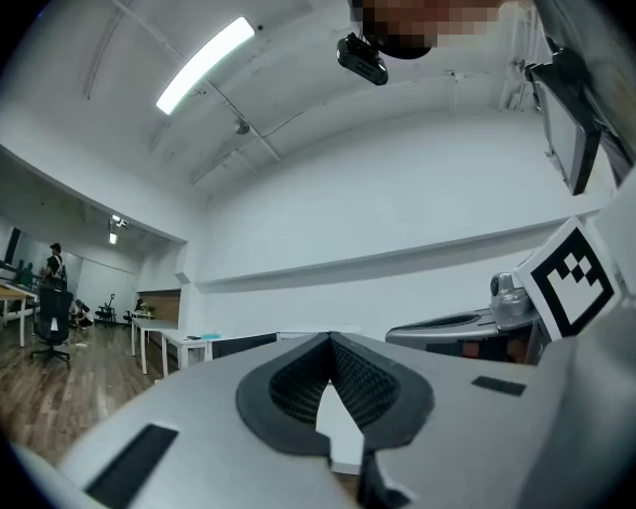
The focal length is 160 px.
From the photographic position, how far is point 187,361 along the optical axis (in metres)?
1.141

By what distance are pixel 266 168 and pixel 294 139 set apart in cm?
51.6

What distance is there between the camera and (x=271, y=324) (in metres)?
1.366

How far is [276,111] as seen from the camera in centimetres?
143.0

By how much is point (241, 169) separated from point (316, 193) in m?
1.337

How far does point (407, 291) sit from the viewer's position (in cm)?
98.7

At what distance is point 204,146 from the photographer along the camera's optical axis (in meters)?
1.688

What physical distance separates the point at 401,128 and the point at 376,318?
67.89 inches

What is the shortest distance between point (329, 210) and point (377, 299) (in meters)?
0.780

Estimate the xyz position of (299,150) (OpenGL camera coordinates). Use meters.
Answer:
(-0.222, 1.218, -1.724)

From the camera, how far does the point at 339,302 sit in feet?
3.842

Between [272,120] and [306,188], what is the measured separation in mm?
968

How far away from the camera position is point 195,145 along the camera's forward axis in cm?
163.3

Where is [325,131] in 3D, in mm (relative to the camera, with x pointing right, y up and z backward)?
(72, 1348, -1534)

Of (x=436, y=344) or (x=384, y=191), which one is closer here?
(x=436, y=344)

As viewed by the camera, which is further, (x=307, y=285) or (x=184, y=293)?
(x=184, y=293)

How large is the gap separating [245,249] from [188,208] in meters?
1.422

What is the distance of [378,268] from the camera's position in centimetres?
111.8

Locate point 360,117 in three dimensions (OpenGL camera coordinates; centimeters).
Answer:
(42.0, 141.9, -135.6)

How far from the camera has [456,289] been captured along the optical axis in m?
0.845

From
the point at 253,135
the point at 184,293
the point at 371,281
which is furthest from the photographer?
the point at 184,293

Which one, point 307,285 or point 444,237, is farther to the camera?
point 307,285

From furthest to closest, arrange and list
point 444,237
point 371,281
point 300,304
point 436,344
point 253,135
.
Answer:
1. point 253,135
2. point 300,304
3. point 371,281
4. point 444,237
5. point 436,344
